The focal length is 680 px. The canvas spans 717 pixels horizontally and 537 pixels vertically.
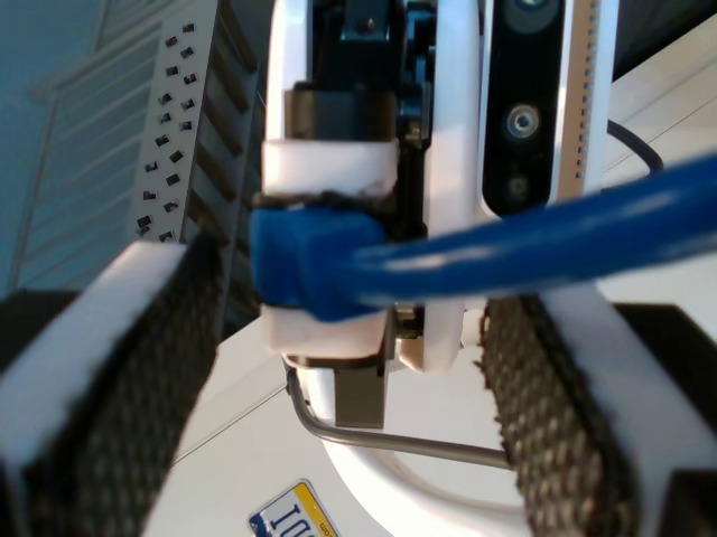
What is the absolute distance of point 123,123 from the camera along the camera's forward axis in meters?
3.45

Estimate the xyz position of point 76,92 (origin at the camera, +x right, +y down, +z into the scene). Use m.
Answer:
(-1.471, -0.882, 3.490)

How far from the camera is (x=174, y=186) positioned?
340.1cm

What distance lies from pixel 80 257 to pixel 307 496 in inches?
99.71

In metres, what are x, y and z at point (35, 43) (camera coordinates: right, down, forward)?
(-1.676, -1.128, 3.472)

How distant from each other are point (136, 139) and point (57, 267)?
834 mm

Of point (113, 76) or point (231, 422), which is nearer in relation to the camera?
point (231, 422)

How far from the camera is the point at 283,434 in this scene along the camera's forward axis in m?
1.56

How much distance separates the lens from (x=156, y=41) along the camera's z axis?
336.0 cm

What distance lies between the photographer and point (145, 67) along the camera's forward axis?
11.099 ft

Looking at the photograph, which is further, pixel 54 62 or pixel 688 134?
pixel 54 62

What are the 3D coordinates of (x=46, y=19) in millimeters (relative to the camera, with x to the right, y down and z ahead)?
(-1602, -1234, 3434)

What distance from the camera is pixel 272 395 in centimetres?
159.8

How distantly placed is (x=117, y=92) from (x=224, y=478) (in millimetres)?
2487

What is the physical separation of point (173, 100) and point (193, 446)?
7.320 ft

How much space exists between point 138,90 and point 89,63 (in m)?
0.30

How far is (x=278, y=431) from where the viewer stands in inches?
61.76

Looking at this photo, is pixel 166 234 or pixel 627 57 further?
pixel 166 234

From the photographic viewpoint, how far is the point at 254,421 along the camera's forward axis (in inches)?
62.65

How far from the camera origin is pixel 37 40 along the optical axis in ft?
11.37

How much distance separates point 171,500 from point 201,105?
2239 mm
